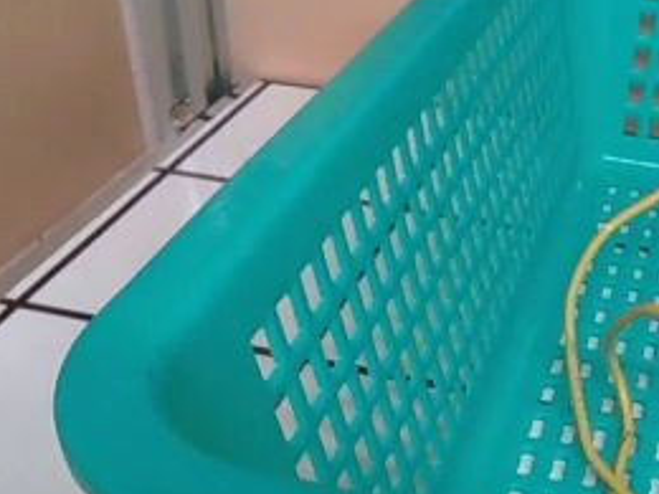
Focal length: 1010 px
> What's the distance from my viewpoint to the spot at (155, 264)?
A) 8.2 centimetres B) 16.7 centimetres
B) 16.7 centimetres
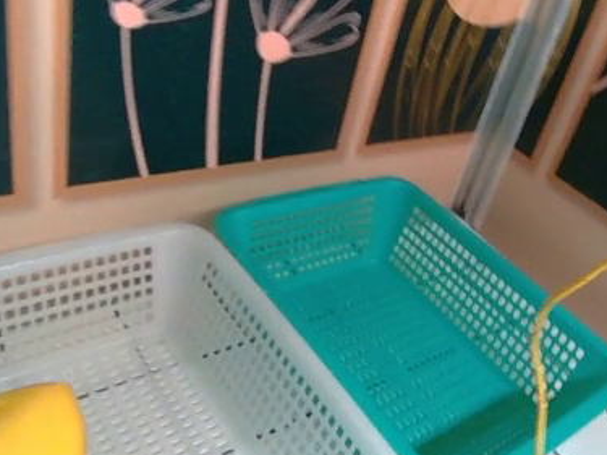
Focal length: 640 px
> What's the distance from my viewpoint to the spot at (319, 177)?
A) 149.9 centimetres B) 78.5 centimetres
B) 78.5 centimetres
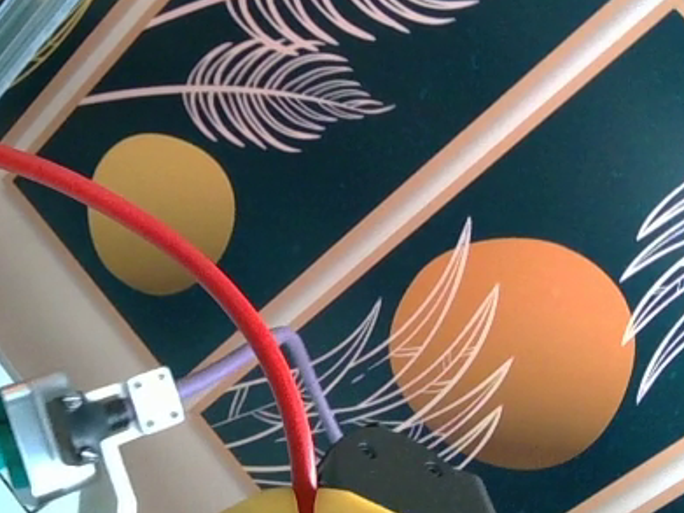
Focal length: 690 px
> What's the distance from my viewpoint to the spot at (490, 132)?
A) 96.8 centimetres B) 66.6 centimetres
B) 66.6 centimetres
